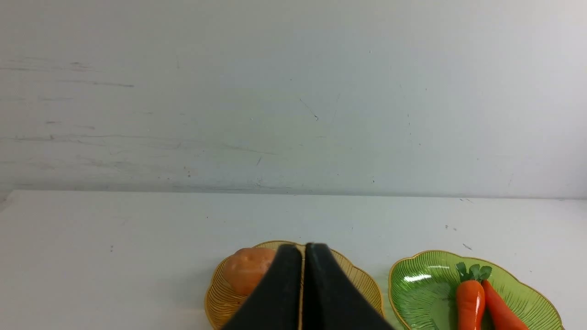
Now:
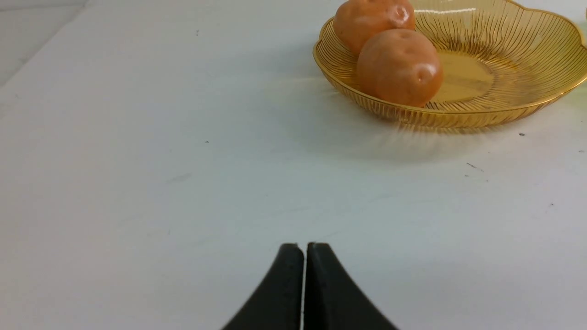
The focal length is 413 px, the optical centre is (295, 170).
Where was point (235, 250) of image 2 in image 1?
out of view
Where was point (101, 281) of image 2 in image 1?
out of view
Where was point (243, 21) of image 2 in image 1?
[153, 236]
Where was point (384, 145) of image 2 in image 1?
out of view
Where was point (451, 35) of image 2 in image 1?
hidden
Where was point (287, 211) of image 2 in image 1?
out of view
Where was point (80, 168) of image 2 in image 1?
out of view
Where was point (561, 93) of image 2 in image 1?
out of view
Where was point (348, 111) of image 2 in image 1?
out of view
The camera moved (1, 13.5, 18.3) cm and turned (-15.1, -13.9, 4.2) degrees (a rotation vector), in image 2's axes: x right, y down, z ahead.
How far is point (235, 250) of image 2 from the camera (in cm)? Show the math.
In image 1: out of view, so can't triangulate
Depth ~ 28.0 cm
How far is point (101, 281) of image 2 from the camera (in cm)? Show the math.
In image 1: out of view, so can't triangulate
Depth ~ 27.1 cm
